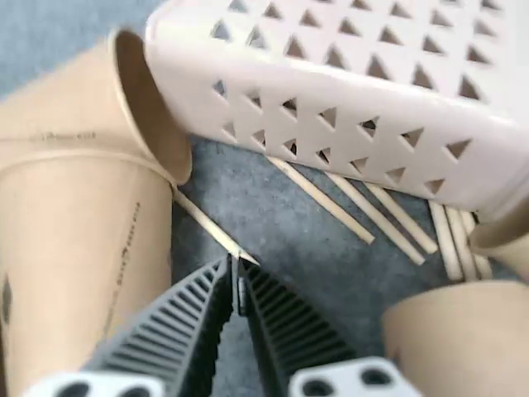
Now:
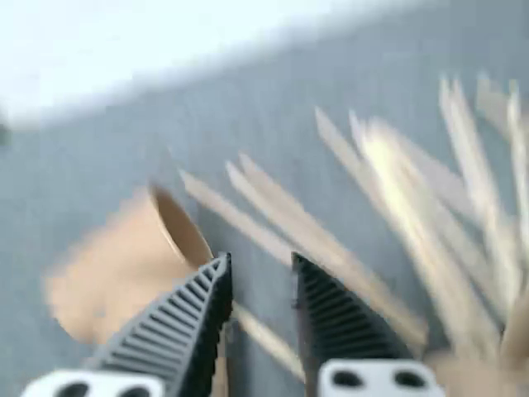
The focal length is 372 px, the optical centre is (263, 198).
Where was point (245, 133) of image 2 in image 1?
out of view
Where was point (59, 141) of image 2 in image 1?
out of view
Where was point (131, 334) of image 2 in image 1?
on the gripper
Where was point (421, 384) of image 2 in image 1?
on the gripper
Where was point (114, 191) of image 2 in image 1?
[40, 27]
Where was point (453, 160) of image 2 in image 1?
hidden
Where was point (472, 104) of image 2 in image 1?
out of view
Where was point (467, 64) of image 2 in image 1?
out of view
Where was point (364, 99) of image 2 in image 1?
out of view
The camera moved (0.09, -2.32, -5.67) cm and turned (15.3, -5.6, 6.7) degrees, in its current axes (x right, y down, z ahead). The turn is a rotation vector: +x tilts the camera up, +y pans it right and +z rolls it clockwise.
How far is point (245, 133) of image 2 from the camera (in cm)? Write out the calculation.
Same point in image 1: out of view, so can't triangulate
Depth ≈ 39.2 cm
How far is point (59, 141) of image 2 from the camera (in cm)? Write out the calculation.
Same point in image 1: out of view, so can't triangulate
Depth ≈ 47.2 cm
